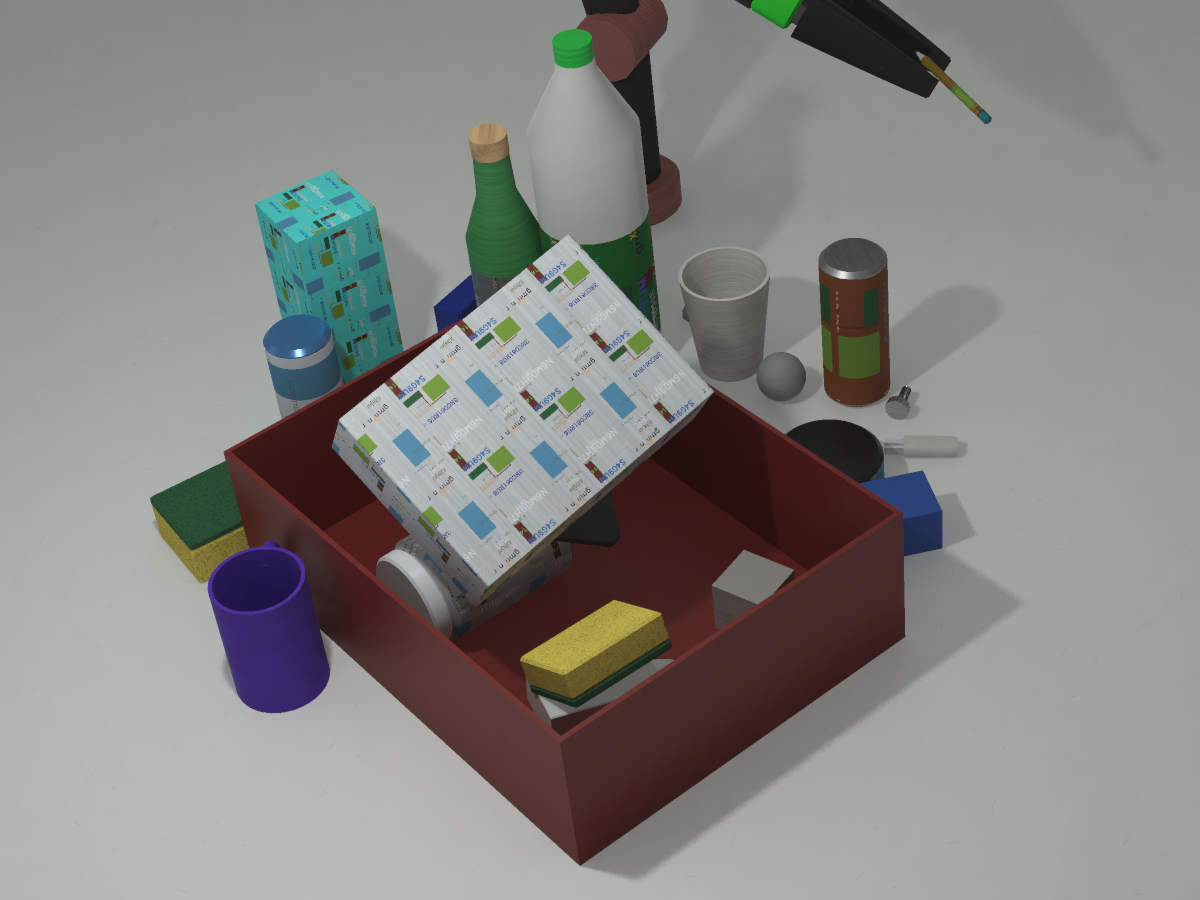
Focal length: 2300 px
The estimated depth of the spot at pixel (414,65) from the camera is 232 cm.
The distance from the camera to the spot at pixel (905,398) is 182 cm.
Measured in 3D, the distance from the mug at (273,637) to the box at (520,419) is 23 cm.
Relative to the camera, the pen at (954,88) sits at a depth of 185 cm.
